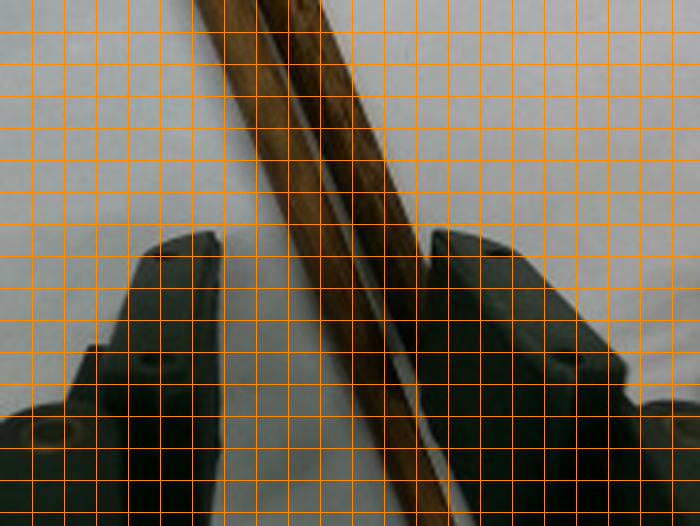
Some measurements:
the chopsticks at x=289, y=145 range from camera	112 millimeters
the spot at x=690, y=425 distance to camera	71 millimeters
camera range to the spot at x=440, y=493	119 millimeters
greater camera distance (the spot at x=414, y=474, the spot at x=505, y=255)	the spot at x=414, y=474
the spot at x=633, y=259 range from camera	127 millimeters
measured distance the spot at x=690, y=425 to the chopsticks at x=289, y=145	62 millimeters
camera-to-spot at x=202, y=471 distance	74 millimeters
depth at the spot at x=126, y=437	70 millimeters
